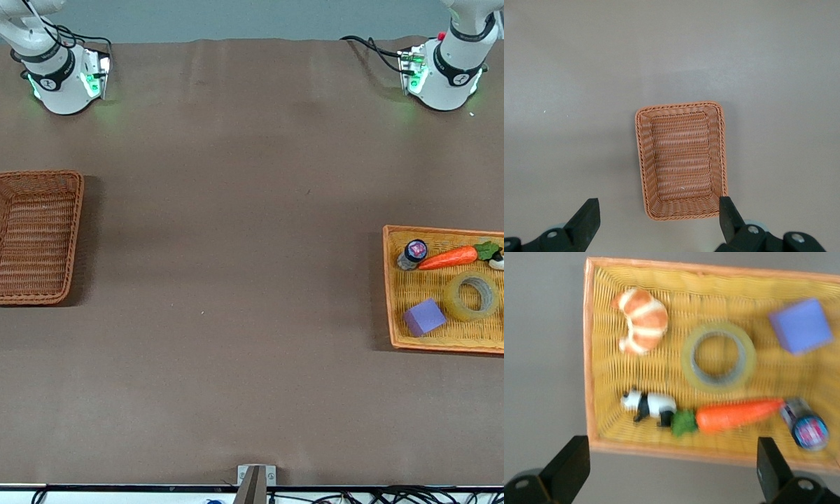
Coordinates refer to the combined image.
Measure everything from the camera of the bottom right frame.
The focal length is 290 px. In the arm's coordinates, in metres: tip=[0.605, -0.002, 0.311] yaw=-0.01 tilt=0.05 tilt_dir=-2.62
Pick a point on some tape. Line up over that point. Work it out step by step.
Tape: at (687, 358)
Where the gripper would land: (691, 367)
Gap right in the picture ≈ -0.007 m
Gap up in the picture ≈ 0.013 m
Picture right, in the arm's axes = (cos(yaw), sin(yaw)) = (cos(-0.01), sin(-0.01)) = (1.000, -0.010)
Picture up, in the arm's axes = (-sin(yaw), cos(yaw)) = (0.010, 1.000)
Move = gap right × picture right + gap up × picture up = -0.007 × (1.000, -0.010) + 0.013 × (0.010, 1.000) = (-0.007, 0.013) m
Target = tip + move = (0.605, -0.002) + (-0.007, 0.013) = (0.598, 0.011) m
Distance to move = √((-0.007)² + 0.013²) = 0.015 m
Lined up already (within 0.02 m)? 0.015 < 0.02, so yes
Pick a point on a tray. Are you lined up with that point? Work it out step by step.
Tray: at (725, 271)
Where the gripper would land: (691, 367)
Gap right in the picture ≈ 0.049 m
Gap up in the picture ≈ 0.136 m
Picture right, in the arm's axes = (cos(yaw), sin(yaw)) = (cos(-0.01), sin(-0.01)) = (1.000, -0.010)
Picture up, in the arm's axes = (-sin(yaw), cos(yaw)) = (0.010, 1.000)
Move = gap right × picture right + gap up × picture up = 0.049 × (1.000, -0.010) + 0.136 × (0.010, 1.000) = (0.050, 0.136) m
Target = tip + move = (0.605, -0.002) + (0.050, 0.136) = (0.655, 0.134) m
Distance to move = √(0.050² + 0.136²) = 0.145 m
Lined up (within 0.02 m)? 0.145 ≥ 0.02, so no
